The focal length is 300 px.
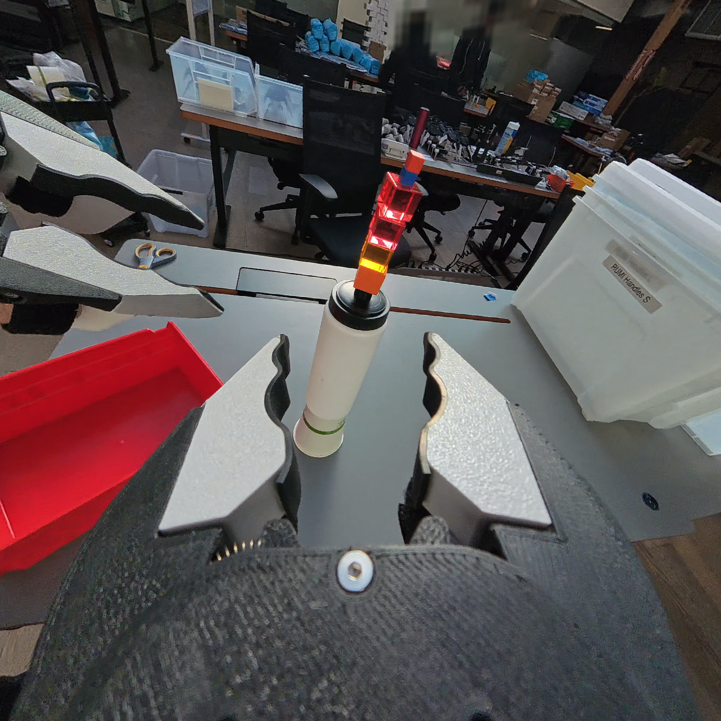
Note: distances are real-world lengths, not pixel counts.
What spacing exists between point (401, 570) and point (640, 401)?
81.7 centimetres

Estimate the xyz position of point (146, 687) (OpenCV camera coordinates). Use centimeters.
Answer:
(-2.8, 4.2, 3.9)

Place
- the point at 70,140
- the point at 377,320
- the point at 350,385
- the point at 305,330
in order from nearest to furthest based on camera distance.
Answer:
the point at 70,140, the point at 377,320, the point at 350,385, the point at 305,330

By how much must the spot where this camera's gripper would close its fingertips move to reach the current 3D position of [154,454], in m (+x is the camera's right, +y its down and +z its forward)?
(-0.050, 0.037, -0.078)

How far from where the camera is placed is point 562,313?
0.81 meters

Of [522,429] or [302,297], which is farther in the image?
[302,297]

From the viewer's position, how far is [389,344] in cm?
74.2

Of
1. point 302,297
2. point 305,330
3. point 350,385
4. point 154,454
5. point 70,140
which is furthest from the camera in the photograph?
point 302,297

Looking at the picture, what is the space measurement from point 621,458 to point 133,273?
0.93m

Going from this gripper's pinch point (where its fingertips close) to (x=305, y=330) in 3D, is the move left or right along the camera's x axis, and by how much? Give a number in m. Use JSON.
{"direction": "left", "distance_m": 0.126}

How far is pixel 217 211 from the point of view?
2.29m

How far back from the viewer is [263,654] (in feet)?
0.14

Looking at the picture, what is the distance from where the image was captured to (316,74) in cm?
202.4

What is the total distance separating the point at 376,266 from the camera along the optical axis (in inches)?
10.97

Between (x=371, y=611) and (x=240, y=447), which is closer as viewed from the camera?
(x=371, y=611)

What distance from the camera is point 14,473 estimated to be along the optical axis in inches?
15.93

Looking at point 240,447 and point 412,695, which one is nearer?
point 412,695

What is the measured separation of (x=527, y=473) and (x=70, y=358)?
565 millimetres

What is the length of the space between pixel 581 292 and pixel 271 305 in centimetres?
77.1

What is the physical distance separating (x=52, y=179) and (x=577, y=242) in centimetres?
97.3

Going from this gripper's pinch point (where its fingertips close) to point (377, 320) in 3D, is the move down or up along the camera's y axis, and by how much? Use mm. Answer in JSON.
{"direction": "up", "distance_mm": 28}

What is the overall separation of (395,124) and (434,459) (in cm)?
266.7

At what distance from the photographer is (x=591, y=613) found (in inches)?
1.91

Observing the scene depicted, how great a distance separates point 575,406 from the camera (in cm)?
75.7

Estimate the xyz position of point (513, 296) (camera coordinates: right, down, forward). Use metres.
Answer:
(0.528, -0.222, 1.044)

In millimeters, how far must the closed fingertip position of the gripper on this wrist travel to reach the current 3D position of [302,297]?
656

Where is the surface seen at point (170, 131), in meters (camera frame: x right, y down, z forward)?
(-1.933, -2.330, 3.075)
